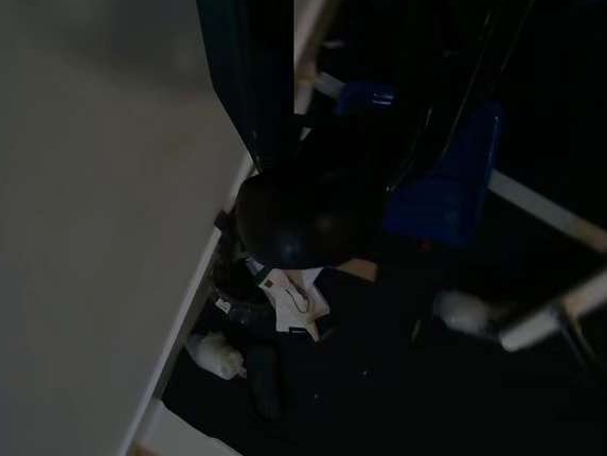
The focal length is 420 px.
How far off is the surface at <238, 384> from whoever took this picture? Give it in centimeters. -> Estimated at 89.1 cm.
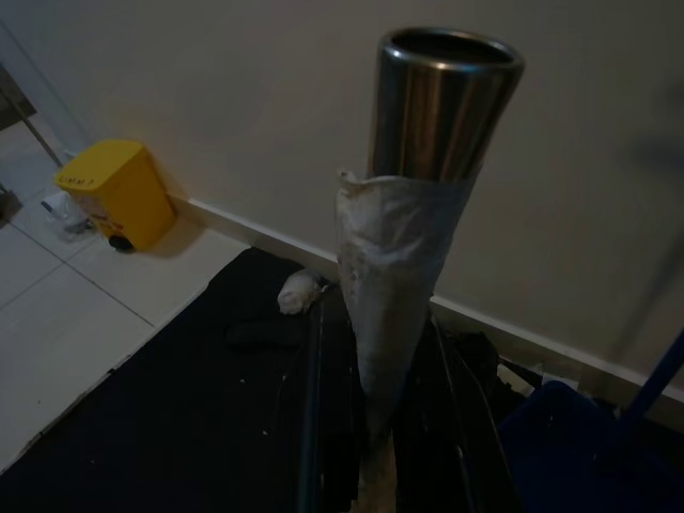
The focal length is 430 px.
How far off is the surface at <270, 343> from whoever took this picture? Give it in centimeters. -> Estimated at 87.9 cm.
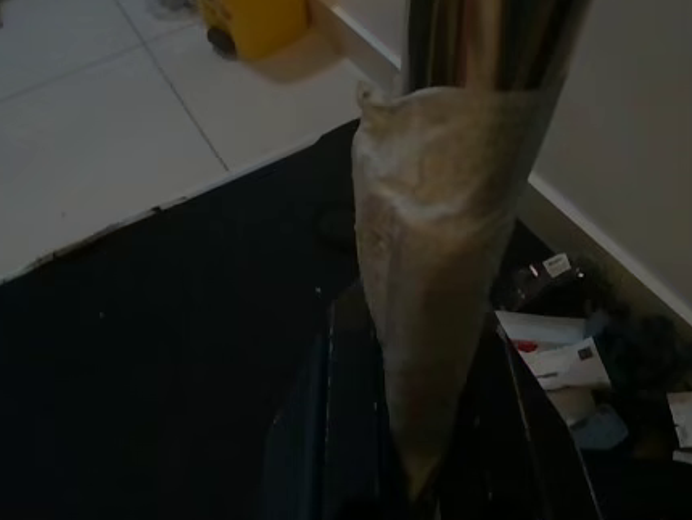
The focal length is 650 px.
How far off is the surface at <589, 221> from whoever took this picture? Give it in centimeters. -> Estimated at 80.4 cm.
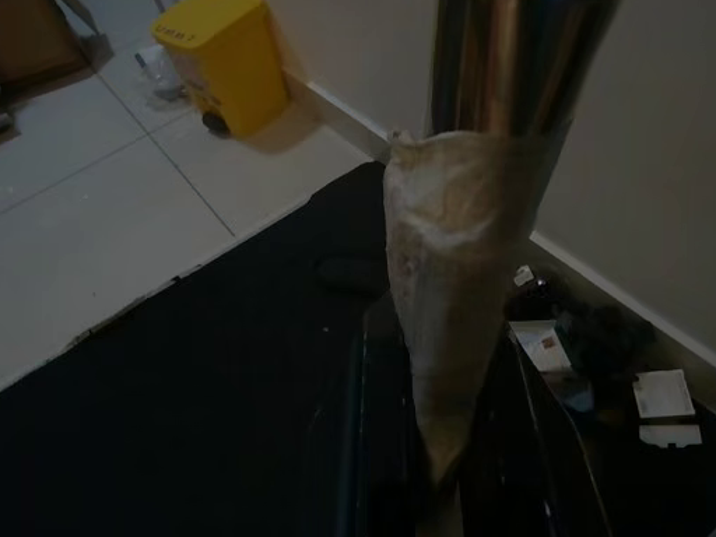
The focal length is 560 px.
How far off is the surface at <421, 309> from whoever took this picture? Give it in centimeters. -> Estimated at 6.2 cm.
